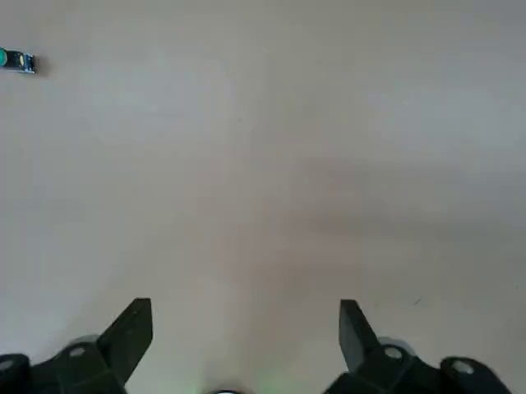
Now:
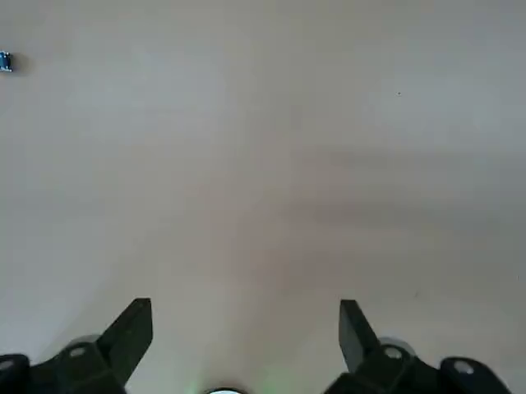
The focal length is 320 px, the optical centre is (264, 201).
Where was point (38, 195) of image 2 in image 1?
[49, 193]
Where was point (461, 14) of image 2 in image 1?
[462, 34]
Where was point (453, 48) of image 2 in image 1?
[454, 65]
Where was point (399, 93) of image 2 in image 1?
[402, 105]
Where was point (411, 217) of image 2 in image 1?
[411, 225]
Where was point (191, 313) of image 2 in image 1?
[194, 313]
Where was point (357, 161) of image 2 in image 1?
[361, 169]
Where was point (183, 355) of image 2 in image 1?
[185, 355]
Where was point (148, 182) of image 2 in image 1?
[158, 183]
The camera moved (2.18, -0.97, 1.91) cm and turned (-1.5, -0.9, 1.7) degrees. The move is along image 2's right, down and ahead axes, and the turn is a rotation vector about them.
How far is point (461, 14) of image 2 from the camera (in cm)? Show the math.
Match in image 1: (462, 34)
Lens distortion: small
With the camera's turn undone = (462, 34) rotated by (1.5, 0.9, -1.7) degrees = (467, 15)
Parallax in x = 467 - 461 = 6 px, too small to triangulate
Depth by eye ~ 52.0 cm
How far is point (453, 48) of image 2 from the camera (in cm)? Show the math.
Match in image 1: (454, 65)
Lens distortion: small
With the camera's turn undone = (454, 65) rotated by (1.5, 0.9, -1.7) degrees = (459, 48)
Parallax in x = 459 - 453 = 6 px, too small to triangulate
Depth by eye ~ 53.2 cm
